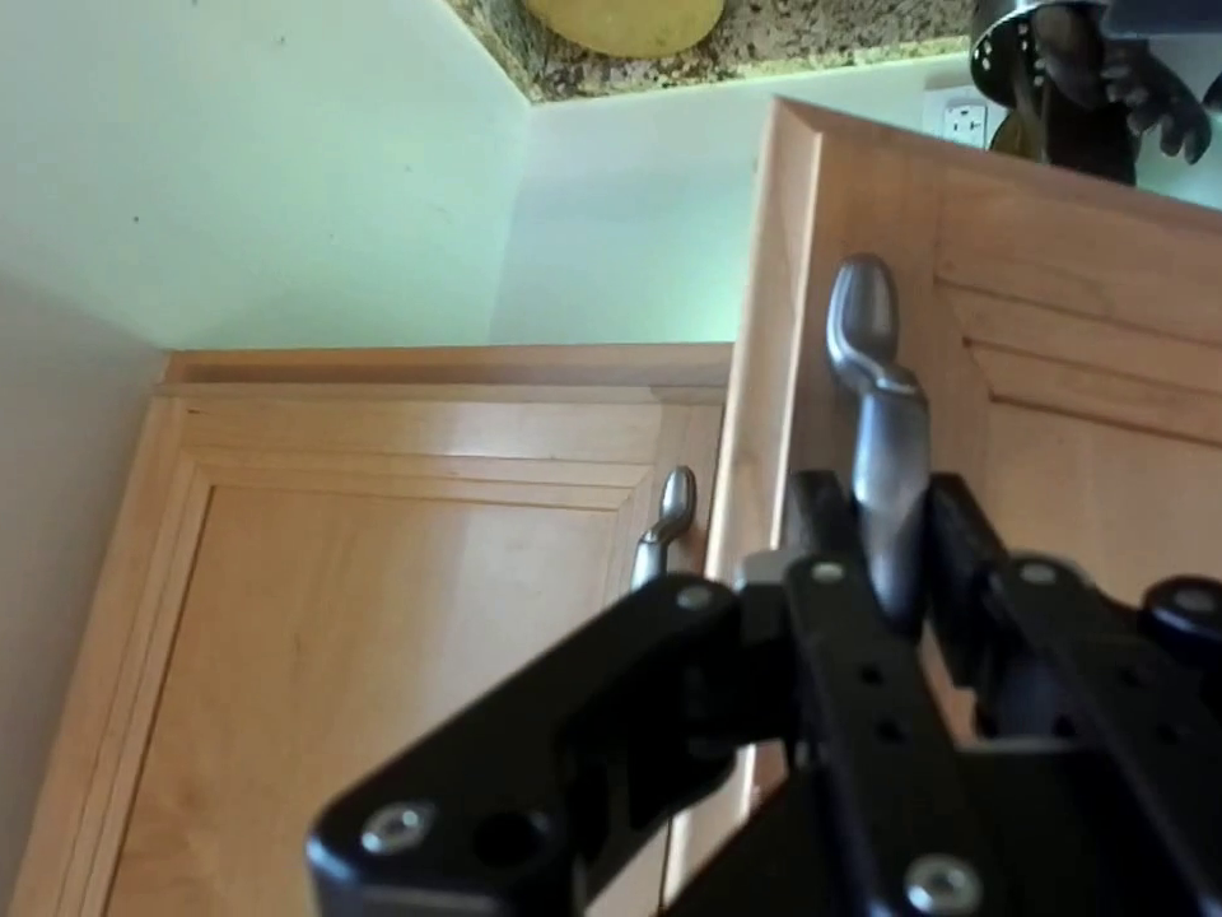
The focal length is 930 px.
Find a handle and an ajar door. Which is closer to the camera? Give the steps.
Handle: pixel (890, 445), depth ≈ 15.7 cm
Ajar door: pixel (1218, 445), depth ≈ 20.5 cm
Depths: 15.7 < 20.5
Closer: handle
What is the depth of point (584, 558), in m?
0.41
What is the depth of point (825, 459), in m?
0.18
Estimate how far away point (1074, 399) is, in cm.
20.2
